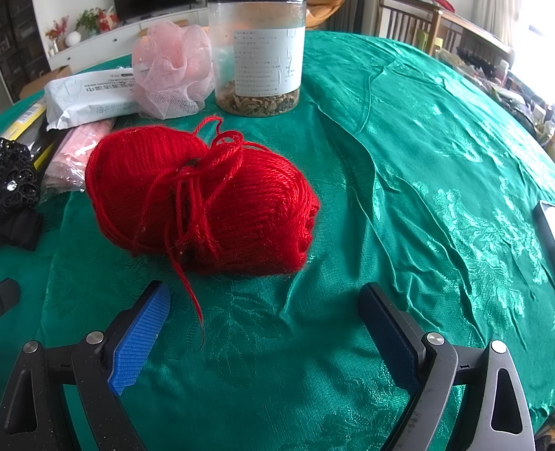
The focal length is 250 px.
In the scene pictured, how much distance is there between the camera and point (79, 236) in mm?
132

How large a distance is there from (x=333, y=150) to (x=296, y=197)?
11.1cm

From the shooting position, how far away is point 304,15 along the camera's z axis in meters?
0.161

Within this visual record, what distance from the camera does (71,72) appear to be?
173.8cm

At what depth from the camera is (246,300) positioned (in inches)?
4.69

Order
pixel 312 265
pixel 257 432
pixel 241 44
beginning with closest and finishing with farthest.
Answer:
pixel 257 432 → pixel 312 265 → pixel 241 44

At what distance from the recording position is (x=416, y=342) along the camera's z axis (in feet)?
0.229

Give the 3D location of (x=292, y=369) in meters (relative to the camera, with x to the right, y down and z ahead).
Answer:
(0.007, 0.064, 0.100)

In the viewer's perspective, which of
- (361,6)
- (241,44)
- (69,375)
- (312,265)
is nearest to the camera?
(69,375)

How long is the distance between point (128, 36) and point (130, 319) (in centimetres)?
293.6

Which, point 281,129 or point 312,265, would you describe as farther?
point 281,129

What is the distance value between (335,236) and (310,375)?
3.01 inches

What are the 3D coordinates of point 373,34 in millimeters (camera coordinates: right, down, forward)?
(955, -1791, 1791)

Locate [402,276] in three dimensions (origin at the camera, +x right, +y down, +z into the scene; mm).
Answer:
(69, 28, 128)

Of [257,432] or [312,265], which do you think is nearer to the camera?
[257,432]

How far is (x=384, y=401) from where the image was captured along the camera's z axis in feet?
0.293

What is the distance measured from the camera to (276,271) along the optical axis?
104 millimetres

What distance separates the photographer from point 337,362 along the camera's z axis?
10.2cm

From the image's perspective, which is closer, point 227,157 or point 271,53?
point 227,157

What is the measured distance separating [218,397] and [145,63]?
0.250m

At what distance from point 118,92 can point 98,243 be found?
0.154 meters

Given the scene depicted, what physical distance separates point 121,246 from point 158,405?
75 mm

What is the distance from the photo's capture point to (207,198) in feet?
0.268
